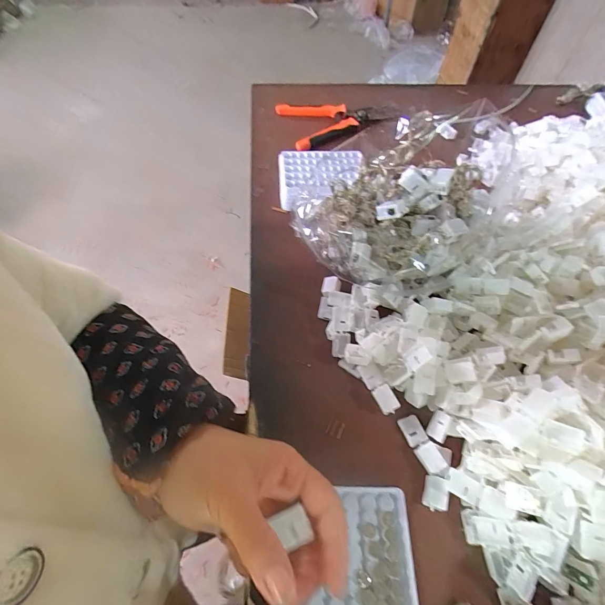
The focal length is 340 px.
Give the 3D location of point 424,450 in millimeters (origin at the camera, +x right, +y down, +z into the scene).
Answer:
(116, 141, 327)

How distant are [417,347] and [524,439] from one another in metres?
0.112

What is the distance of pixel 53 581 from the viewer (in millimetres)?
184

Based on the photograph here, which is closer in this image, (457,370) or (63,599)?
(63,599)

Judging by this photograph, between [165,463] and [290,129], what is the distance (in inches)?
24.32

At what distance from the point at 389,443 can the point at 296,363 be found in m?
0.124

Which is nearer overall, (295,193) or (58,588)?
(58,588)

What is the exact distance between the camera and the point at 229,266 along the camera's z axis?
1.354 meters

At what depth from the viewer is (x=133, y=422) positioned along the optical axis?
23.3 centimetres

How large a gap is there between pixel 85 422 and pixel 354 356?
236 mm

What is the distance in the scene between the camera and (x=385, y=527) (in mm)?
296

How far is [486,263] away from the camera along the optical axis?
1.337 feet

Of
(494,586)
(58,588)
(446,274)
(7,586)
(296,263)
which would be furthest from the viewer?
(296,263)

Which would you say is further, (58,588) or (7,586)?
(58,588)

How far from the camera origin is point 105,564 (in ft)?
0.709

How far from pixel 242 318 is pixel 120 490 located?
72.0cm

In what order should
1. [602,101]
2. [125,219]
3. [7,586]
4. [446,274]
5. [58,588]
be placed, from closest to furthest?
[7,586], [58,588], [446,274], [602,101], [125,219]

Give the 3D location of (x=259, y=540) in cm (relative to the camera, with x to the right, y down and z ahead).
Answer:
(-2.3, 12.8, 18.5)

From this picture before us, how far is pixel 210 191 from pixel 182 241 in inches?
16.97

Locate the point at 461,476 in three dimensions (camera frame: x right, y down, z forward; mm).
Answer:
(140, 153, 303)

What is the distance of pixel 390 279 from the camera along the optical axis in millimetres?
388

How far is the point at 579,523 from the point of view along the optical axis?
0.275 metres

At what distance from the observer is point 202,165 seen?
1781 millimetres
